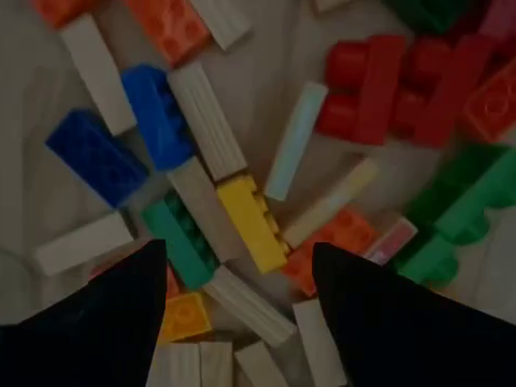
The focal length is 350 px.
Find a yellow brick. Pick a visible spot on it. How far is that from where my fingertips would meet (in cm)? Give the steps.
Where the fingertips would meet: pixel (242, 254), depth ≈ 10.9 cm
Yellow brick: pixel (245, 205), depth ≈ 21.2 cm
Forward = object depth - fingertip depth = 21.2 - 10.9 = 10.3 cm
Right of the fingertips ≈ 1.2 cm
Down from the fingertips ≈ -1.2 cm
Total distance = sqrt(forward^2 + right^2 + down^2) = sqrt(10.3^2 + 1.2^2 + (-1.2)^2) = 10.4 cm
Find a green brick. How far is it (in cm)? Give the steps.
Position in the image: (169, 220)
Edge pixels: (157, 202), (207, 281)
Span in pixels = sqrt((207 - 157)^2 + (281 - 202)^2) = 93 px
Physical span ≈ 6.1 cm
Depth = focal length * physical span / span in pixels = 350 * 6.1 / 93 = 23.0 cm
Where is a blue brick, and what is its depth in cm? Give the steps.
Position in the image: (106, 166)
Edge pixels: (62, 121), (133, 192)
Span in pixels = sqrt((133 - 62)^2 + (192 - 121)^2) = 100 px
Physical span ≈ 6.7 cm
Depth = focal length * physical span / span in pixels = 350 * 6.7 / 100 = 23.4 cm
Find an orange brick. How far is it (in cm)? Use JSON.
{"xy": [185, 324], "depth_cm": 24.1}
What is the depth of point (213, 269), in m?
0.234
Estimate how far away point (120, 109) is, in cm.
23.4
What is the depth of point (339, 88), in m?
0.220
